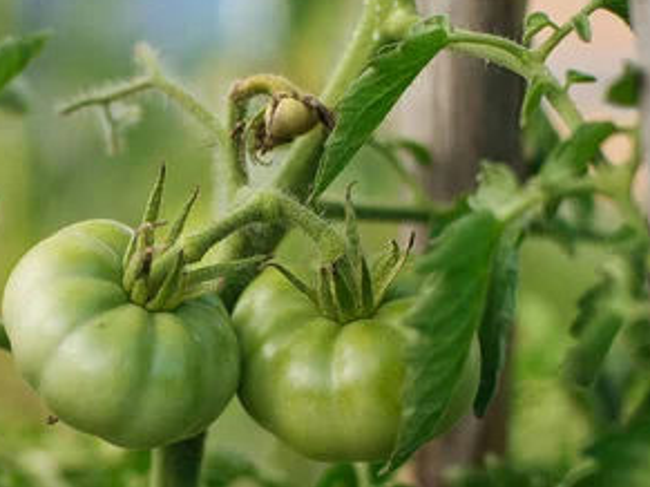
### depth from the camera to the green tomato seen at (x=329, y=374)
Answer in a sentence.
Seen from the camera, the green tomato seen at (x=329, y=374) lies at a depth of 540 mm.

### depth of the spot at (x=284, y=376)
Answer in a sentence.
Seen from the camera, the spot at (x=284, y=376) lies at a depth of 547 mm.

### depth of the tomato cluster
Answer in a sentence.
Seen from the camera, the tomato cluster lies at a depth of 543 mm.

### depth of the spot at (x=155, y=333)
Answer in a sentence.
Seen from the camera, the spot at (x=155, y=333) lies at a depth of 537 mm.

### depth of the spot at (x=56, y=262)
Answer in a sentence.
Seen from the camera, the spot at (x=56, y=262) lies at a depth of 552 mm.

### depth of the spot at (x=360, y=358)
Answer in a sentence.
Seen from the camera, the spot at (x=360, y=358) lies at a depth of 539 mm.

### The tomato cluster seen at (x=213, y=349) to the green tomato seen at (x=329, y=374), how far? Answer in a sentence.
The estimated distance from the green tomato seen at (x=329, y=374) to the tomato cluster seen at (x=213, y=349) is 31 mm.

